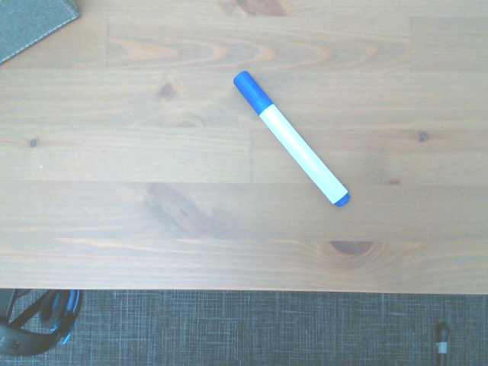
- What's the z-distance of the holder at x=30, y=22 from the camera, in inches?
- 13.8 in.
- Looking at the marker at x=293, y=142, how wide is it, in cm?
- 1.5 cm.
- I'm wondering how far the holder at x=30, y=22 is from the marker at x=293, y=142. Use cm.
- 21.8 cm.
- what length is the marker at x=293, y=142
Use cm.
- 13.1 cm.
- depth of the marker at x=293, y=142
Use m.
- 0.359 m.
